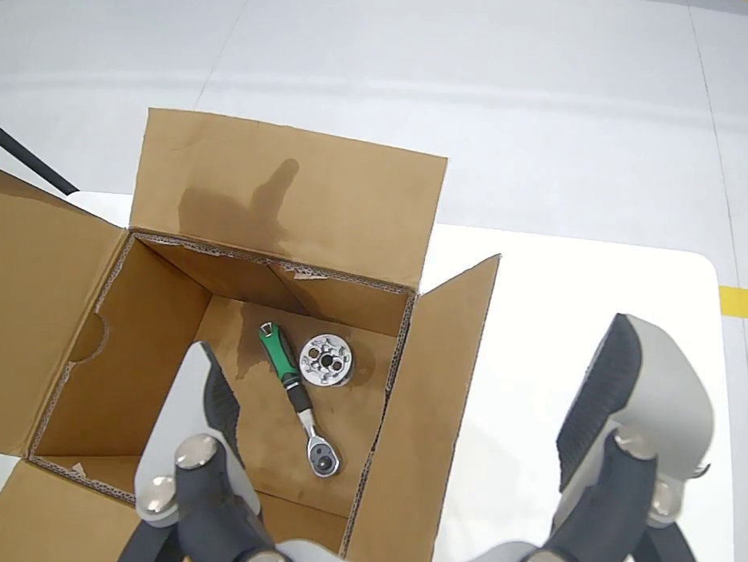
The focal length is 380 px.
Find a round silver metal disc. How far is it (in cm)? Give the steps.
Pixel: (325, 360)
Edges: (298, 362), (352, 358)
Span in pixels = √((352 − 298)² + (362 − 358)²) = 54 px
True span ≈ 5.9 cm
Distance from the camera = focal length × true span ÷ span in pixels = 380 × 5.9 ÷ 54 = 41.5 cm
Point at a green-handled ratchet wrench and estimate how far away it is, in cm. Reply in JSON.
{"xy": [297, 399], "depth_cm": 44.7}
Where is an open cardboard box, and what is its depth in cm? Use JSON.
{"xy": [167, 296], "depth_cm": 43.7}
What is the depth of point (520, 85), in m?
1.423
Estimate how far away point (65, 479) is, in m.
0.305
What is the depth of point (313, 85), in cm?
144.0
